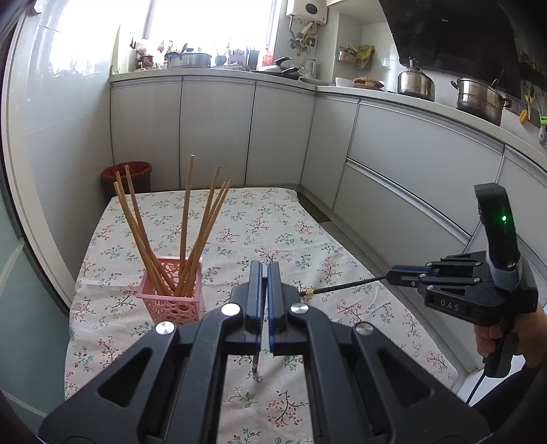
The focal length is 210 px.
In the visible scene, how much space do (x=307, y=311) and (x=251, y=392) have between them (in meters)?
0.224

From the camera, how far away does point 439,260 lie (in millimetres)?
556

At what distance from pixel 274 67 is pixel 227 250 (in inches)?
49.55

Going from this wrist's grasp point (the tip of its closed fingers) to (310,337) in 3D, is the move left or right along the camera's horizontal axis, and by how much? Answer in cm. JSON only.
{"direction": "right", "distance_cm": 1.7}

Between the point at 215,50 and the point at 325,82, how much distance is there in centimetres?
91.9

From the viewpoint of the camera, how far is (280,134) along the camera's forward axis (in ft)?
3.975

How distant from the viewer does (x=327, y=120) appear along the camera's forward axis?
1.095 m

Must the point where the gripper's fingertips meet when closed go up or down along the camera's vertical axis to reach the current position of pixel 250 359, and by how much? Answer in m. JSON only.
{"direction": "down", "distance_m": 0.166}

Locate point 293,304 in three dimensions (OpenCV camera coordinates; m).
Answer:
(0.012, 0.037, 0.082)

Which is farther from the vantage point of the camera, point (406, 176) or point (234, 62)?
point (234, 62)

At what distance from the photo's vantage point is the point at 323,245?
49.5 centimetres

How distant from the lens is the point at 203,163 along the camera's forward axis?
44.85 inches

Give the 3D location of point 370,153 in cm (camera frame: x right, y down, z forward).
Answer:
(49.0, -28.5, 84.8)

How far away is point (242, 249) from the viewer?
449mm

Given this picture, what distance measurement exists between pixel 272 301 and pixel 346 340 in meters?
0.036

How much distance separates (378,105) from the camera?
74.3 centimetres

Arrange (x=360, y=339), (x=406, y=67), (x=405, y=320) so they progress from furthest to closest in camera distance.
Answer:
(x=406, y=67) > (x=405, y=320) > (x=360, y=339)

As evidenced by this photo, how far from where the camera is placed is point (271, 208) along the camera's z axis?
616mm

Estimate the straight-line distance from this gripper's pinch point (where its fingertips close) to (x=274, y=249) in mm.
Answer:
337

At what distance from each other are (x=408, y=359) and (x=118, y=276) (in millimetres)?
429

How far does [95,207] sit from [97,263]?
550 millimetres

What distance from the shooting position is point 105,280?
299 millimetres

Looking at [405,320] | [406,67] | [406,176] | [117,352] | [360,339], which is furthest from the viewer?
[406,67]

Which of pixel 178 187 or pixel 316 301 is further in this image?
pixel 178 187

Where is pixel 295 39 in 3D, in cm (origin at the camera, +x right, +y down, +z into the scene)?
(26.9, -148.0, 129.1)

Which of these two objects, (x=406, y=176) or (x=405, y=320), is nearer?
(x=405, y=320)

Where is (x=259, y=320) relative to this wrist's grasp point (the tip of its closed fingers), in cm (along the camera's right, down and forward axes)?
(-0.1, 0.7, -5.4)
